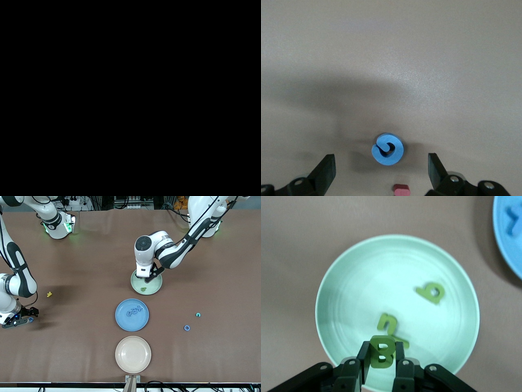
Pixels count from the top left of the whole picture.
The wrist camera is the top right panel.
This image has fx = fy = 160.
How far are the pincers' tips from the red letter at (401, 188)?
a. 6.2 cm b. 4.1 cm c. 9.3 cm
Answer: b
